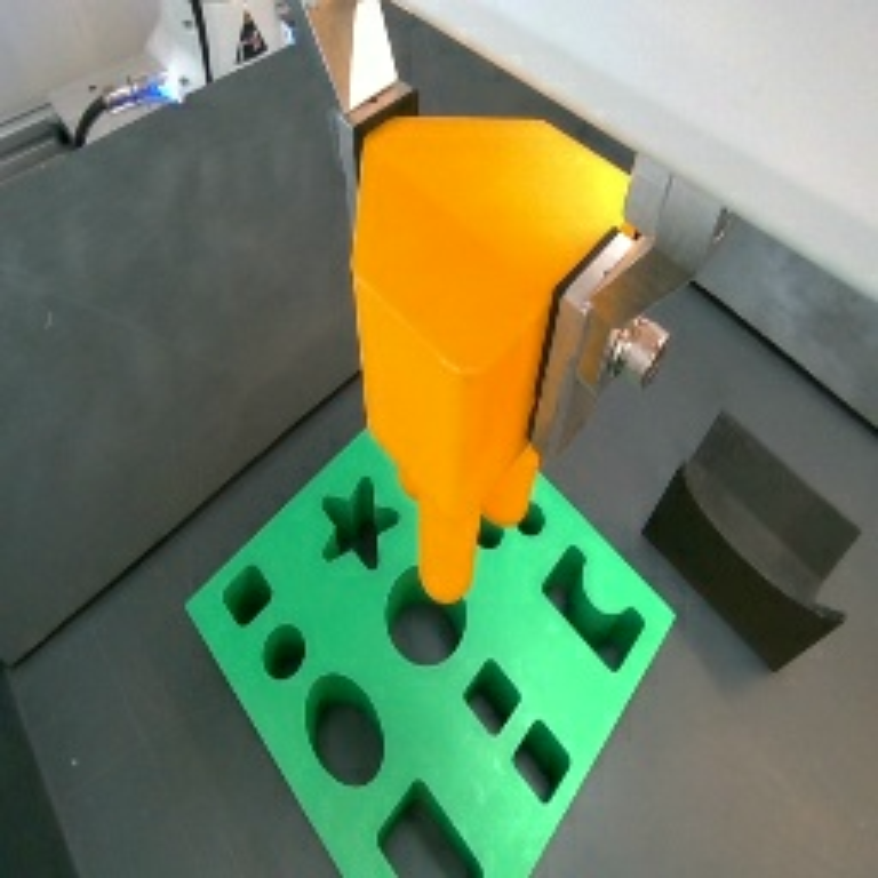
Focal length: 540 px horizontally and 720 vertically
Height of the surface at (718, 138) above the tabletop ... 0.35 m.
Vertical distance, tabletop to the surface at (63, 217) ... 0.17 m.
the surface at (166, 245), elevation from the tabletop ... 0.13 m.
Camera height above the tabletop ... 0.39 m.
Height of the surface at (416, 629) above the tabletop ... 0.00 m.
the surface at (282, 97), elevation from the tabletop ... 0.15 m.
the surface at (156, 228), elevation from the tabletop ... 0.14 m.
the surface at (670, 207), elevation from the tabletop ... 0.33 m.
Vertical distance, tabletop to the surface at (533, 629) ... 0.05 m.
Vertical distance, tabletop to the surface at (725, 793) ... 0.00 m.
